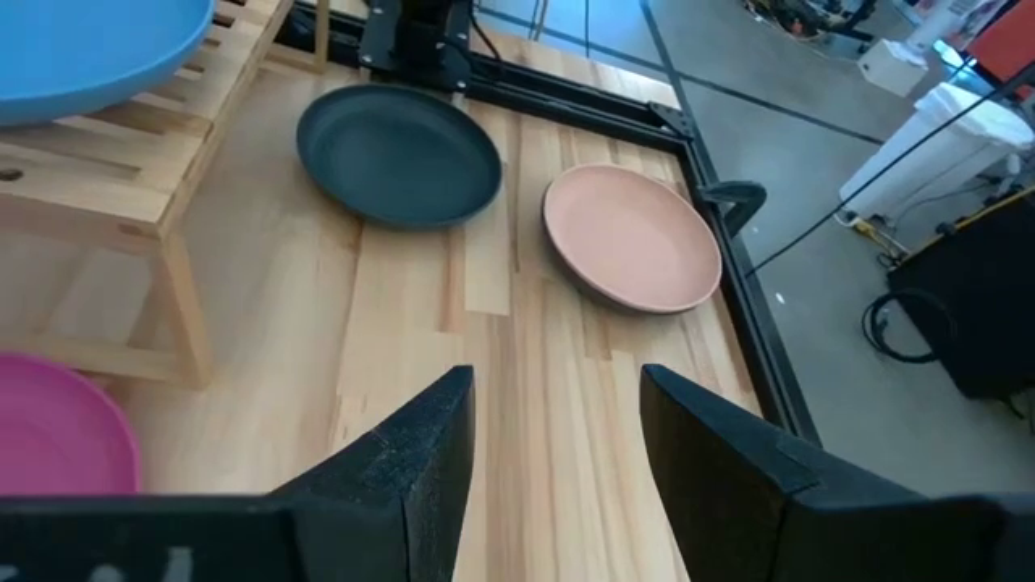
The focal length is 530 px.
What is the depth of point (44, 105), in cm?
19.9
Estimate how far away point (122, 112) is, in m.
0.244
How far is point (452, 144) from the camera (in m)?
0.553
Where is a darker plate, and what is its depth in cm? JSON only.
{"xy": [400, 159], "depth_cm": 52.3}
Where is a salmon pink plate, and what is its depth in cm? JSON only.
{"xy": [626, 231], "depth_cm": 58.6}
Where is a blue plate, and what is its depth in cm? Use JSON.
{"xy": [91, 50], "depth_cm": 24.6}
